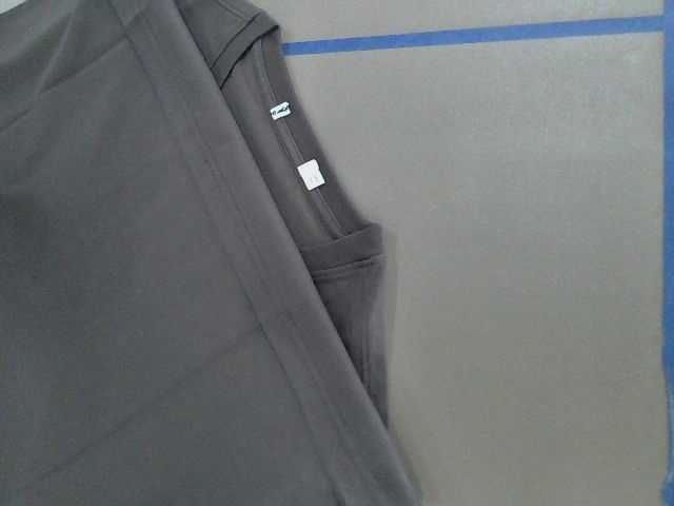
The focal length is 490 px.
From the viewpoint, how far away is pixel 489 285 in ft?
0.928

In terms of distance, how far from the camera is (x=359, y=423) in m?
0.284

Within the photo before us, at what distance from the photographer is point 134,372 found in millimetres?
331

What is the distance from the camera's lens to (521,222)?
28.4cm

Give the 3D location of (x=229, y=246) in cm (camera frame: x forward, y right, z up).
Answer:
(32.8, -7.4, 0.4)

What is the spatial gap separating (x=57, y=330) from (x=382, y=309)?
241mm

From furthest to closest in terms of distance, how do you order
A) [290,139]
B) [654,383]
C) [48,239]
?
1. [48,239]
2. [290,139]
3. [654,383]

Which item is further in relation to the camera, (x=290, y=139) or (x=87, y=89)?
(x=87, y=89)

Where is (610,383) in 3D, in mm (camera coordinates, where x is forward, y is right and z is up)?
(259, 145, -70)

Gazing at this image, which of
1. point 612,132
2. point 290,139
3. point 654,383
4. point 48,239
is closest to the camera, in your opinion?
point 654,383

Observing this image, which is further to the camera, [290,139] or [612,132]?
[290,139]

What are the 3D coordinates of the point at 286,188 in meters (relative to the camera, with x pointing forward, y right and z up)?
(0.323, -0.034, 0.042)

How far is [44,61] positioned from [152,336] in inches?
10.15

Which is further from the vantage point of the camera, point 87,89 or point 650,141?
point 87,89

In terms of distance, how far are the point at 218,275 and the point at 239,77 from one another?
142 millimetres

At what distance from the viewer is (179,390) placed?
0.320 m

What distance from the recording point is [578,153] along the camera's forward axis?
282 mm

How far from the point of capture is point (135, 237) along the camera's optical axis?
1.147 feet

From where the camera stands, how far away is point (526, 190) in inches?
11.29

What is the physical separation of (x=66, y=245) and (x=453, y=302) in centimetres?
28.5

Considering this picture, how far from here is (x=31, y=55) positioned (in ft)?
1.349

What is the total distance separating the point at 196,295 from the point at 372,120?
166mm

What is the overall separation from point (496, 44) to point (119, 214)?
284 mm
